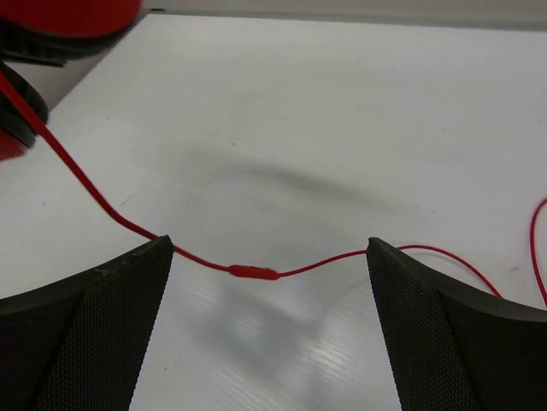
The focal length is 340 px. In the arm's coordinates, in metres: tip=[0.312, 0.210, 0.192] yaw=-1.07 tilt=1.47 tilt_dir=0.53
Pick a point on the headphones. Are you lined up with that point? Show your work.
Headphones: at (43, 32)
Spot straight below the gripper: (332, 336)
Offset right in the image ≈ -0.057 m
Offset up in the image ≈ 0.048 m
Image right, in the arm's axes = (cos(yaw), sin(yaw)) = (cos(-1.07), sin(-1.07)) = (0.480, -0.877)
Image up, in the arm's axes = (-sin(yaw), cos(yaw)) = (0.877, 0.480)
Move = offset right × image right + offset up × image up = -0.057 × (0.480, -0.877) + 0.048 × (0.877, 0.480) = (0.015, 0.073) m
Goal = tip + move = (0.312, 0.210) + (0.015, 0.073) = (0.327, 0.283) m
Distance to move = √(0.015² + 0.073²) = 0.075 m
Lined up (within 0.02 m)? 0.075 ≥ 0.02, so no
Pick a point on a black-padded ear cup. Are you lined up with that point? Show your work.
Black-padded ear cup: at (12, 122)
Spot straight below the gripper: (332, 336)
Offset right in the image ≈ -0.090 m
Offset up in the image ≈ 0.036 m
Image right, in the arm's axes = (cos(yaw), sin(yaw)) = (cos(-1.07), sin(-1.07)) = (0.480, -0.877)
Image up, in the arm's axes = (-sin(yaw), cos(yaw)) = (0.877, 0.480)
Move = offset right × image right + offset up × image up = -0.090 × (0.480, -0.877) + 0.036 × (0.877, 0.480) = (-0.012, 0.096) m
Goal = tip + move = (0.312, 0.210) + (-0.012, 0.096) = (0.300, 0.306) m
Distance to move = √((-0.012)² + 0.096²) = 0.097 m
Lined up (within 0.02 m)? 0.097 ≥ 0.02, so no
